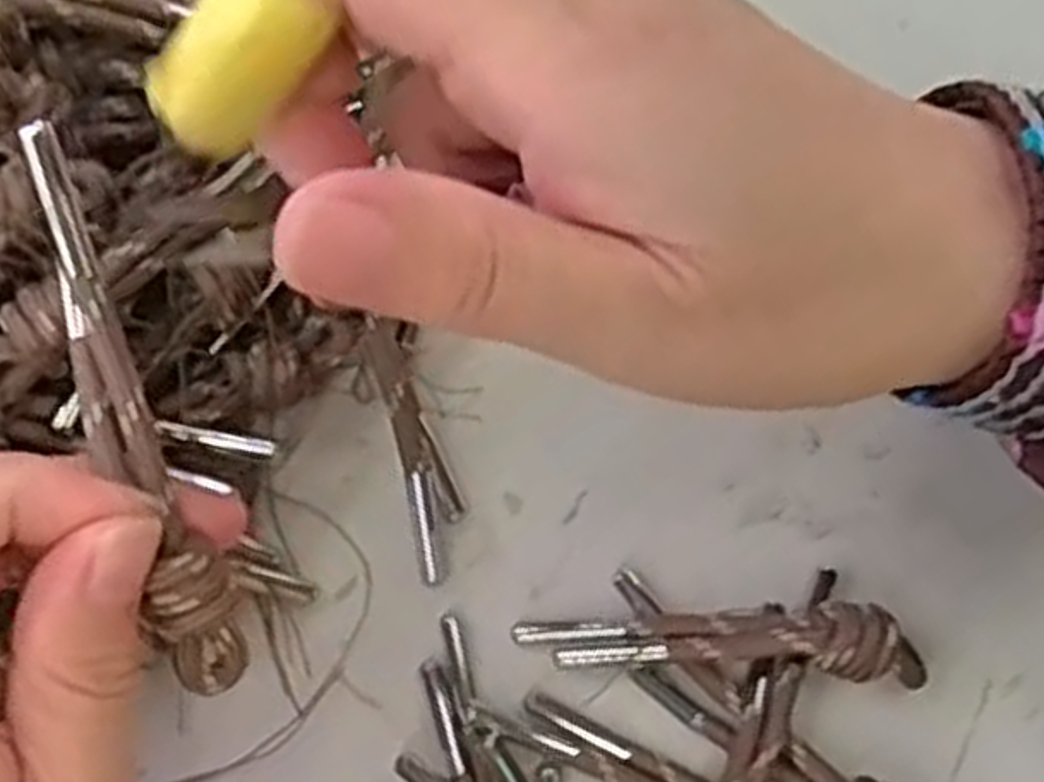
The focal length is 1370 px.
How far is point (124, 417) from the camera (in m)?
0.216
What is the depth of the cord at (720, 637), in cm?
28.8
